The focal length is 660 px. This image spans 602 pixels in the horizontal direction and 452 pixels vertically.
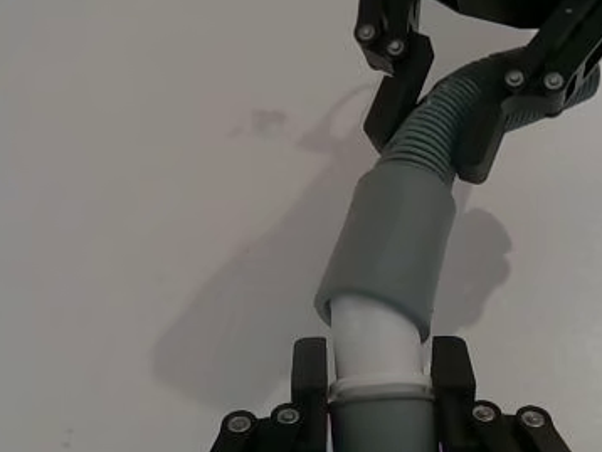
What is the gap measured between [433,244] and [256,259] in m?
0.15

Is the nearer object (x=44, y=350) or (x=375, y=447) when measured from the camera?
(x=375, y=447)

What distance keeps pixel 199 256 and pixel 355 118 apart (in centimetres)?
11.3

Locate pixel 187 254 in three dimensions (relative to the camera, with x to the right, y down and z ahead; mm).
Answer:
(-52, 14, 314)

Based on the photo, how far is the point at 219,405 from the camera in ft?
0.85

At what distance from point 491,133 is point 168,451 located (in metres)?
0.17

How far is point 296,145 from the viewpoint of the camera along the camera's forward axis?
0.35 metres

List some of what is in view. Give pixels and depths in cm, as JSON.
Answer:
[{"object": "grey cuff", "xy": [390, 234], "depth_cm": 16.6}]

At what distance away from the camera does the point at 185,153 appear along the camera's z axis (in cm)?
36.1

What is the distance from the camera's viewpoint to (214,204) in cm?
33.4

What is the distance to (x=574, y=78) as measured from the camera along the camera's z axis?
0.17 m

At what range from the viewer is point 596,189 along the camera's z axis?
294 mm

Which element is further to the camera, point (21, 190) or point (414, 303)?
point (21, 190)

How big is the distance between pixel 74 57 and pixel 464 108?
1.037 ft

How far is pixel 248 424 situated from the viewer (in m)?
0.15

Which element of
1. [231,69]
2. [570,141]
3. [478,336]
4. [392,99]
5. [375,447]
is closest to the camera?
[375,447]

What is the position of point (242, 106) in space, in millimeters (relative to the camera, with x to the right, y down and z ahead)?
(-31, -66, 378)

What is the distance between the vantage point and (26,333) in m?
0.29
